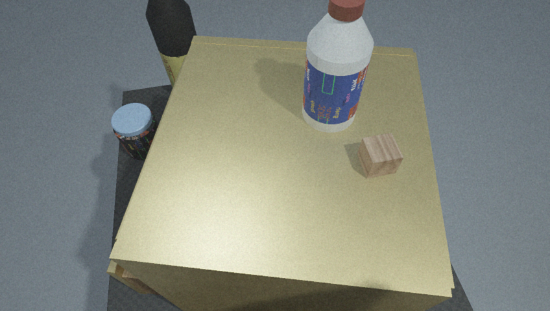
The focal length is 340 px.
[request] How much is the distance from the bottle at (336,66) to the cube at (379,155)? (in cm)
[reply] 9.6
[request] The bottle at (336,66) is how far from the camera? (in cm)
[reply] 30.8
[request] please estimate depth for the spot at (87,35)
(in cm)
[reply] 248.4
